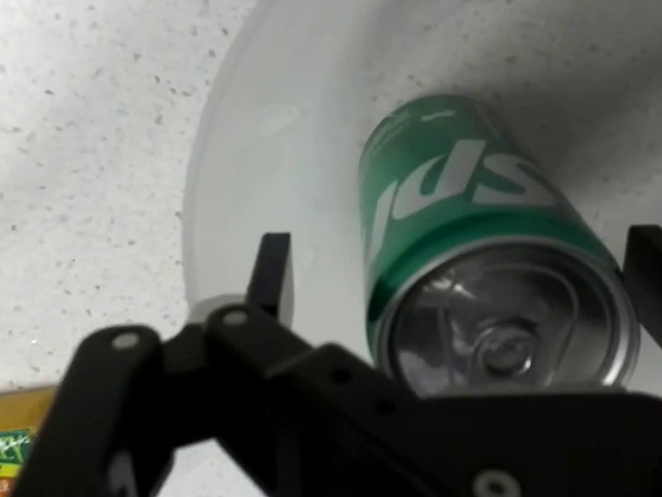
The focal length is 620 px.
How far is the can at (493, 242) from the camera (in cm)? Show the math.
Real size ≈ 4.9 cm
Opposite edges: (365, 249), (596, 237)
Apparent size = √((596 − 365)² + (249 − 237)²) = 231 px
Distance = focal length × real size / apparent size = 620 × 4.9 / 231 = 13.2 cm
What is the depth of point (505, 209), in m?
0.126
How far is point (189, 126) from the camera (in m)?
0.212
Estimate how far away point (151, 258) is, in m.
0.229
